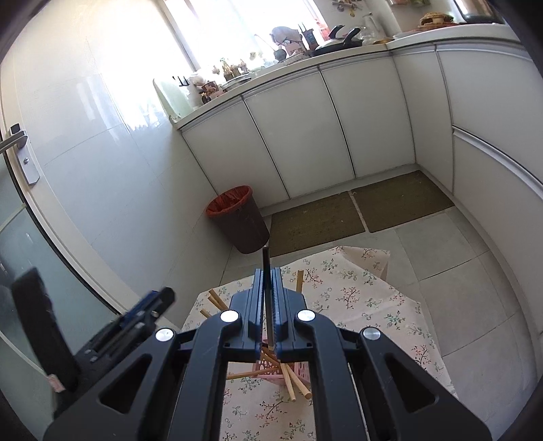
Tell me if the red-lined waste bin at (234, 212) would slide into a 12 cm opening without touching the sides. True or false? -> False.
Would you say the red-lined waste bin at (234, 212) or the wooden stick at (221, 302) is farther from the camera? -> The red-lined waste bin.
Please estimate the real-world length of the red-lined waste bin at (234, 212), taking its longest visible dimension. -> 36.6 cm.
